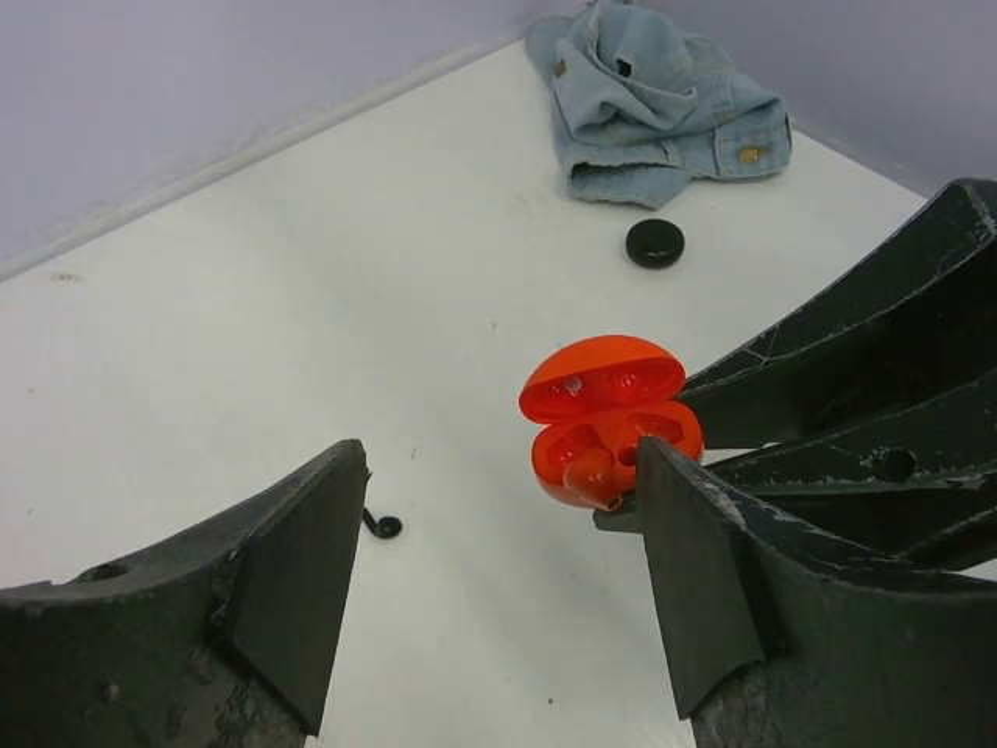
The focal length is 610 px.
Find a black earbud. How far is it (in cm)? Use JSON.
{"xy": [385, 529], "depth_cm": 38.8}
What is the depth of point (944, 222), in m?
0.143
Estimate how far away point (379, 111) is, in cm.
66.9
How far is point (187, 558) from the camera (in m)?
0.079
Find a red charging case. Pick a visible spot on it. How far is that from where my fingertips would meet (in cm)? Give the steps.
Where the fingertips would meet: at (498, 451), depth: about 14.9 cm
Red charging case: at (600, 396), depth: about 17.3 cm
Forward = object depth - fingertip depth = 17.3 - 14.9 = 2.4 cm
Right of the fingertips: about 2.9 cm
Down from the fingertips: about -1.2 cm
Straight-line distance = sqrt(forward^2 + right^2 + down^2) = sqrt(2.4^2 + 2.9^2 + (-1.2)^2) = 4.0 cm
